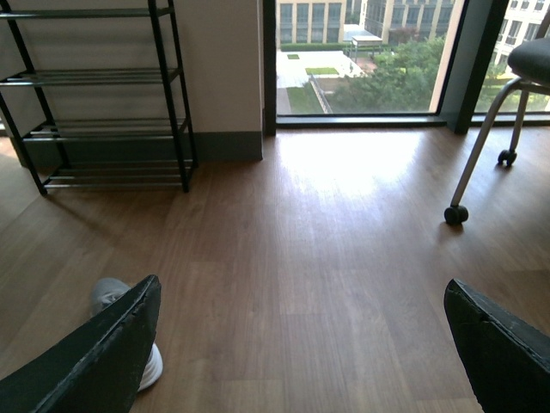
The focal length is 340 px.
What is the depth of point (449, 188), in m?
1.154
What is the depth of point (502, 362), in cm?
7.7
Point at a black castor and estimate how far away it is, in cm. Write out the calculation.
Position in the image: (455, 214)
Opposite edges: (444, 215), (467, 215)
Apparent span = 467 - 444 = 23 px
Real span: about 6.2 cm
Distance from the camera = focal length * real span / apparent span = 340 * 6.2 / 23 = 91.7 cm
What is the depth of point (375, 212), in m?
1.028
